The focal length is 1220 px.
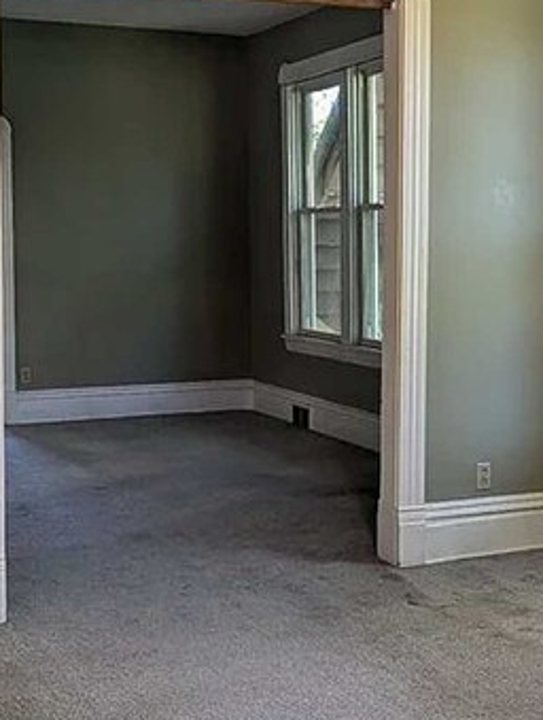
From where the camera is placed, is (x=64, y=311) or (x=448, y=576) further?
(x=64, y=311)

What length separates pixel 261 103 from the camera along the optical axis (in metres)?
8.62

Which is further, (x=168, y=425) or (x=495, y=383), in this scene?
(x=168, y=425)

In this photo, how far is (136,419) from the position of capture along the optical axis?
27.9ft

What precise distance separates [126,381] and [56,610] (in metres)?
4.52

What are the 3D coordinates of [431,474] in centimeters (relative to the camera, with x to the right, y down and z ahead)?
(63, 45, 479)

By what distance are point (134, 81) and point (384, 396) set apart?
14.8ft

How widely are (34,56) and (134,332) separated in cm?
201

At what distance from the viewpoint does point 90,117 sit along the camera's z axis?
335 inches

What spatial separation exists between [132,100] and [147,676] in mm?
5724

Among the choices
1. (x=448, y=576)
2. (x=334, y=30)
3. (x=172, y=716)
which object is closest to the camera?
(x=172, y=716)

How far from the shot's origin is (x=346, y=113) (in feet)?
24.4

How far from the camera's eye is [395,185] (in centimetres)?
467

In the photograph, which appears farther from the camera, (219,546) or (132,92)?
(132,92)

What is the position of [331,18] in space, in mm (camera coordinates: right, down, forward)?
(373, -2098, 7450)

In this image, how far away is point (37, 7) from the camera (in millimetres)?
7782

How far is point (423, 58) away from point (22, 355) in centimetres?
461

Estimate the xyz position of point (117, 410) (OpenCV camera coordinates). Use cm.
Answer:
(-108, 36, 866)

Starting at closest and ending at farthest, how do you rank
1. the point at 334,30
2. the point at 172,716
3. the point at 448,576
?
the point at 172,716 < the point at 448,576 < the point at 334,30

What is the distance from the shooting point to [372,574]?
465 cm

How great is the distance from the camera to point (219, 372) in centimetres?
896

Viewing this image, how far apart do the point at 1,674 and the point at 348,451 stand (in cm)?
378

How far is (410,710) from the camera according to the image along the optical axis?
10.9 ft
